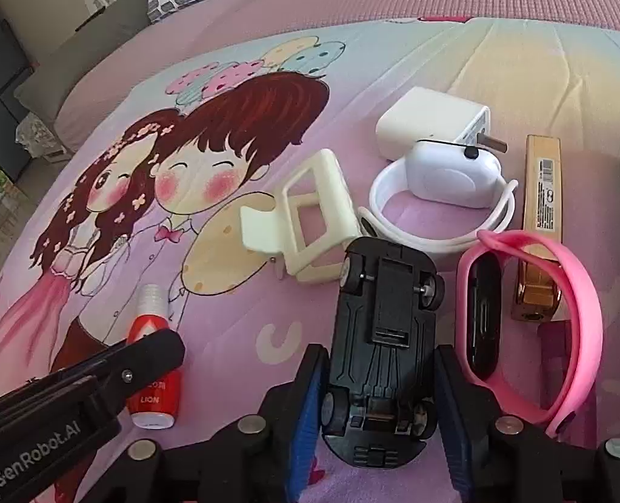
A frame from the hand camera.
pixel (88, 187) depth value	322 millimetres
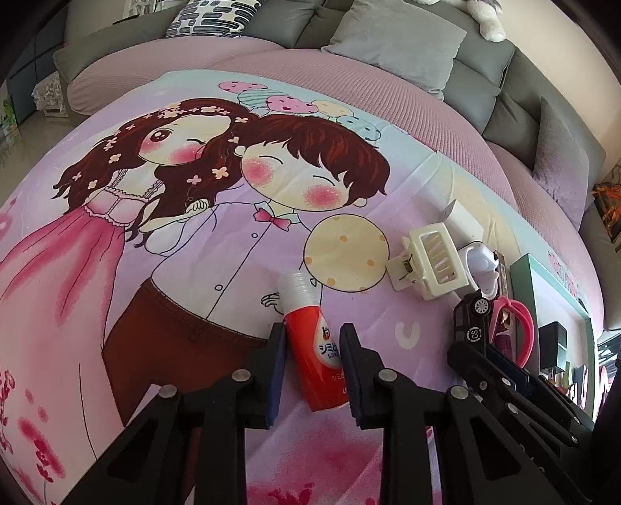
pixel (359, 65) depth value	513 millimetres
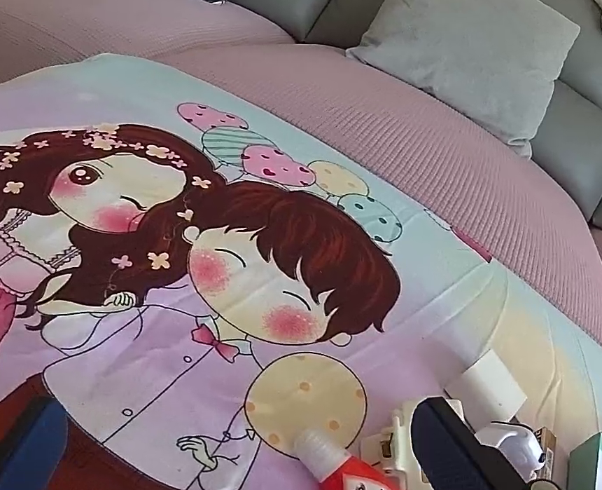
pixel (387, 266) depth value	306 millimetres
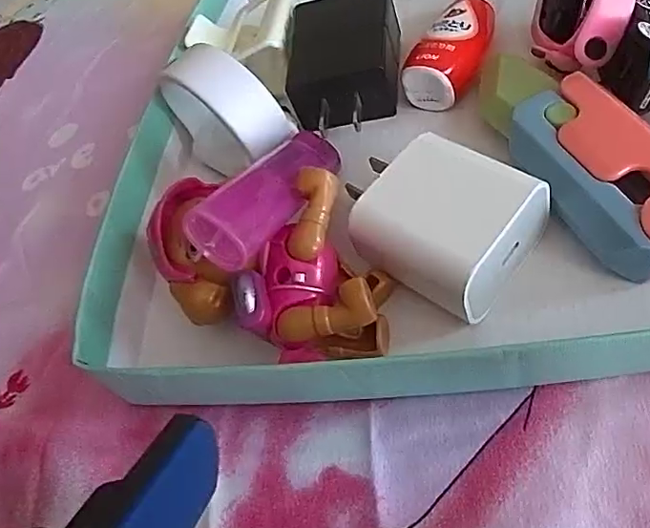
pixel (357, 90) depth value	207 millimetres
